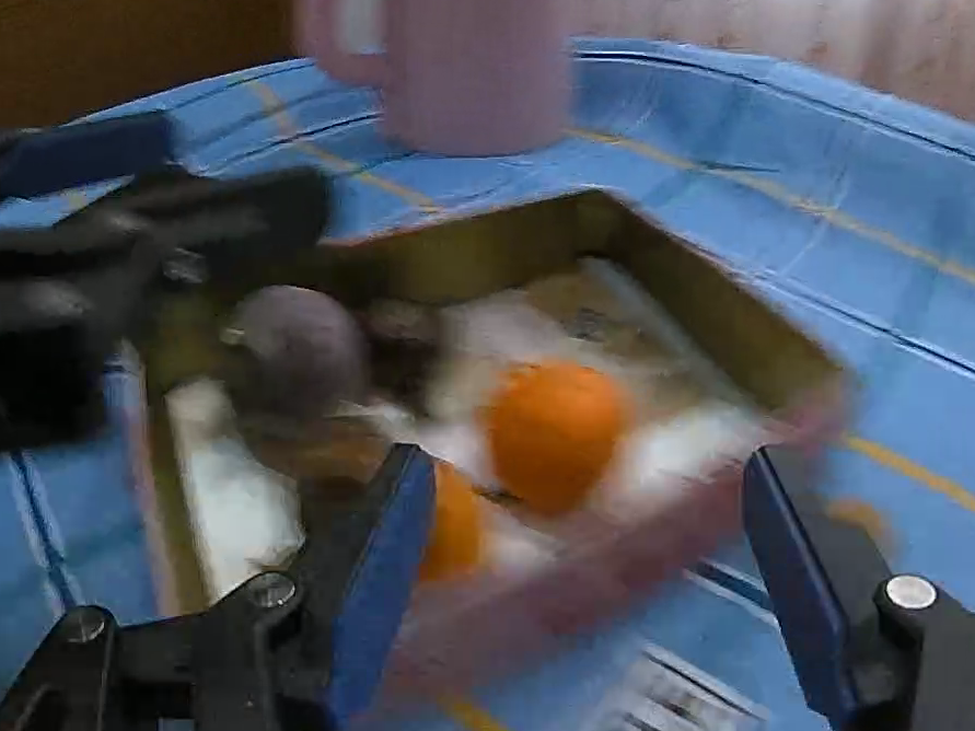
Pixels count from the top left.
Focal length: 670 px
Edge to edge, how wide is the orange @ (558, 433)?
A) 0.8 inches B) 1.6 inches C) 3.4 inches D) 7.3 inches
B)
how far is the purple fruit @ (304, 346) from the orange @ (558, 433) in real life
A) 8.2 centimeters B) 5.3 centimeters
A)
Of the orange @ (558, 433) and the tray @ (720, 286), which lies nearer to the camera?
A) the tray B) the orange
B)
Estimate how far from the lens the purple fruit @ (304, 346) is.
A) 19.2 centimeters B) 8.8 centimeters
A)
